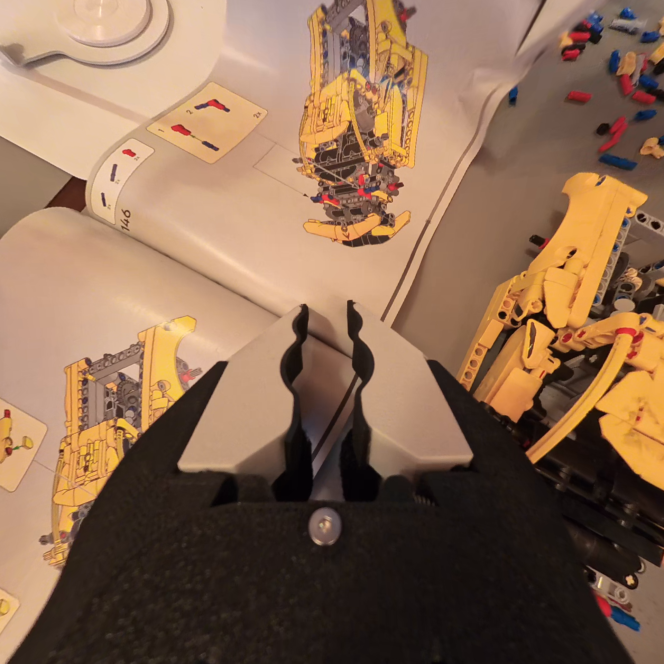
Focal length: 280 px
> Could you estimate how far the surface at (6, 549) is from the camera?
Approximately 0.141 m
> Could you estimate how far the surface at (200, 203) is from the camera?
Approximately 0.155 m
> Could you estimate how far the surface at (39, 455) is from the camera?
Approximately 0.146 m
